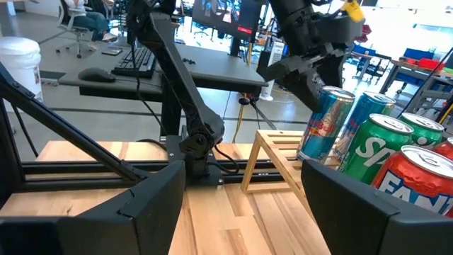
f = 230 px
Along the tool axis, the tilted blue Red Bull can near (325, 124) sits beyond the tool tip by 0.25 m.
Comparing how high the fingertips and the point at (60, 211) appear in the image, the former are higher.
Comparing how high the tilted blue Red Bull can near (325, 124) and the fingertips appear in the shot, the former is higher.
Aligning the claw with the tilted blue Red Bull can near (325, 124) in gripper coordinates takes 0.15 m right and 0.07 m down.
